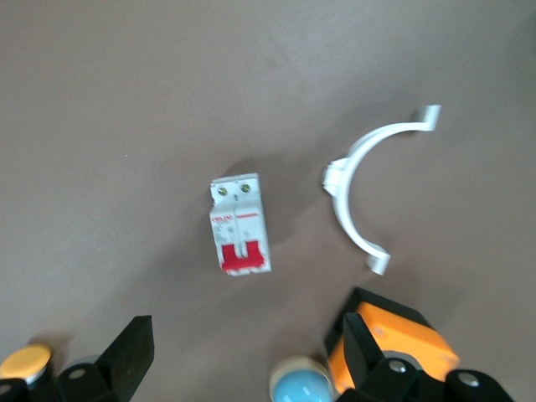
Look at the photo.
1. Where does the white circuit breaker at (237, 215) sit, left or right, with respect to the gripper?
Left
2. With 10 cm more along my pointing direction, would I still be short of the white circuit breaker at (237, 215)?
No
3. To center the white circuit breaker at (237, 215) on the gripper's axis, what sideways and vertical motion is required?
Left by 1.1 cm / up by 4.3 cm
